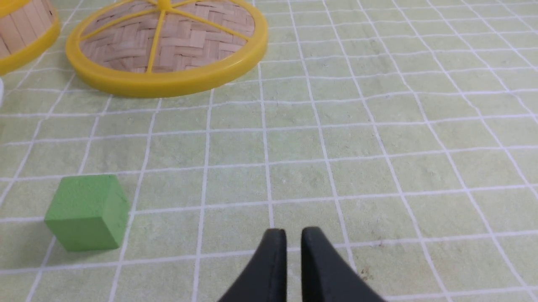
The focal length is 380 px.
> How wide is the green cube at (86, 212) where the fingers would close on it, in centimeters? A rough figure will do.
Approximately 5 cm.
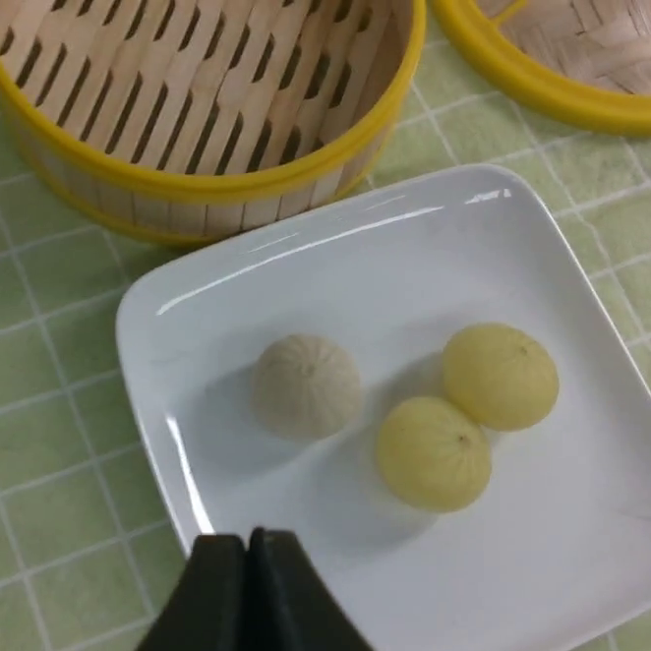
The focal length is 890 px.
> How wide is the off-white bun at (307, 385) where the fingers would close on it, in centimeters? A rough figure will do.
Approximately 5 cm.
